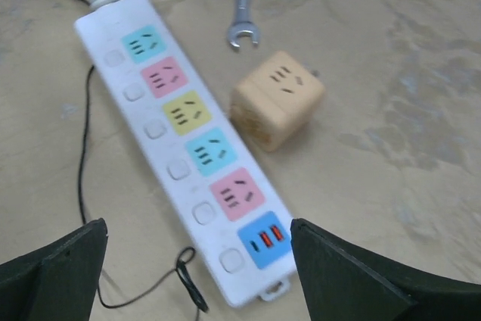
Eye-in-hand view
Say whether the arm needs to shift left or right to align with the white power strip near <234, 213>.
Right
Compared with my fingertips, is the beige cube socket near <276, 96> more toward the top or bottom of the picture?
Top
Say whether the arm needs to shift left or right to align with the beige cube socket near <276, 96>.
Right
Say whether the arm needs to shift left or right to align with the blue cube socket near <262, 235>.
Right
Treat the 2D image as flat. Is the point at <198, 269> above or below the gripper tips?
Below
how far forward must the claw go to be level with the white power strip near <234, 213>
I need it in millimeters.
67 millimeters
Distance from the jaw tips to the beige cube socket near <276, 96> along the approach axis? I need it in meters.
0.135 meters
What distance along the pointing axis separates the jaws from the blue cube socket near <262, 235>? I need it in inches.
2.0 inches
